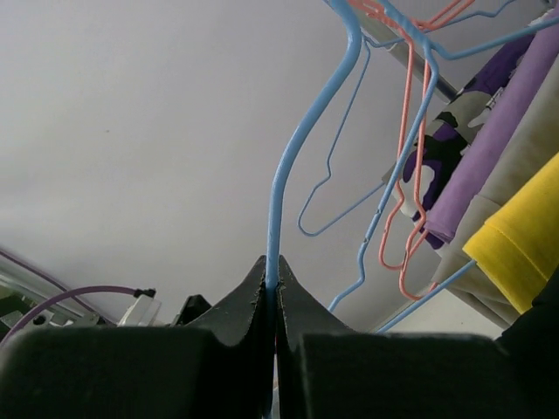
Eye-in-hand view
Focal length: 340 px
Q1. How far does the surface at (x=143, y=14) lie from the point of view of this shot (cm)? Just the number.
A1. 50.9

Q2. When you look at this picture and think about how far things are from the camera, which would you say is nearer, the surface at (x=487, y=326) or the surface at (x=264, y=189)?
A2. surface at (x=487, y=326)

Q3. What is the Euclidean distance between the surface at (x=59, y=32) and the surface at (x=487, y=326) (cm)? Just the number.
A3. 79.3

Q4. What's the range from the camera to the surface at (x=236, y=65) (cm)? Just the number.
A4. 54.1

Q5. From this vantage point, how far off is the surface at (x=480, y=28) (cm)? Just the number.
A5. 47.2

Q6. Does the surface at (x=59, y=32) fall at a range of less than 42 cm from the camera? Reply YES or NO.
A6. NO

Q7. What depth does the camera see the surface at (x=143, y=60) at (cm)? Just the number.
A7. 54.2

